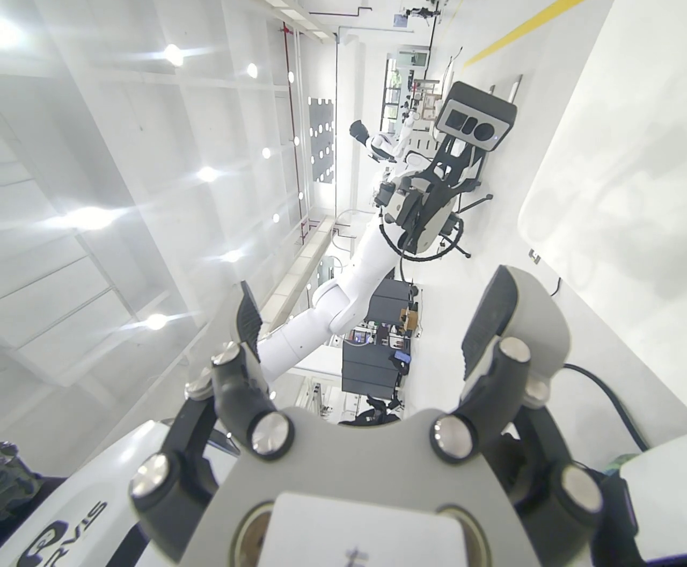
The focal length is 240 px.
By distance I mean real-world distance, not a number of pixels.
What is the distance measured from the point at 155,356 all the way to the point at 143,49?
5.111 meters

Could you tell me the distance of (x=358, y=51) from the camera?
22.439ft

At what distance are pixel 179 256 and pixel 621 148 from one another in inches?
226.73

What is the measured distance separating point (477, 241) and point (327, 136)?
268.60 inches

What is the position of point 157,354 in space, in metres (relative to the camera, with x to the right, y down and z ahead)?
(-3.942, 1.703, 4.568)

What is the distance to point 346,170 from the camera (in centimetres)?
767.2

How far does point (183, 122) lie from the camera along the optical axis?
4309 mm

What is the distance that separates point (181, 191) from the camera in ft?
14.587

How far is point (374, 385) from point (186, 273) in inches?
175.70

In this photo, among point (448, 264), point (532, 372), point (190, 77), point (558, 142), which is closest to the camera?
point (532, 372)

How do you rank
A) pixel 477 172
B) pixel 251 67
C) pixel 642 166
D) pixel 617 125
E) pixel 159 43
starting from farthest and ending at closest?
pixel 251 67
pixel 159 43
pixel 477 172
pixel 617 125
pixel 642 166

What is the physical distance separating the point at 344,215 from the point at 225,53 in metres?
4.626

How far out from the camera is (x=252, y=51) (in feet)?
17.713

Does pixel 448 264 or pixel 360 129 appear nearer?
pixel 360 129

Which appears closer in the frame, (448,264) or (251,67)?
(448,264)

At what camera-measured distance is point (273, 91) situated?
242.51 inches

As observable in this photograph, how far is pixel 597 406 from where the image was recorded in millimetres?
938

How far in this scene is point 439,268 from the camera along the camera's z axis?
384.0cm

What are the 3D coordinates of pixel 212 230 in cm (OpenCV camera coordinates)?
(-327.5, -76.3, 515.9)

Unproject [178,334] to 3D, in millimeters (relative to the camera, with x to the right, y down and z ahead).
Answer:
(-3803, 1410, 4894)

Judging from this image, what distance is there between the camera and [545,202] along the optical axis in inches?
16.27

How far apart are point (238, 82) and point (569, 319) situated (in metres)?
6.899

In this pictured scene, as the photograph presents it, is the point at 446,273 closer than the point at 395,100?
Yes
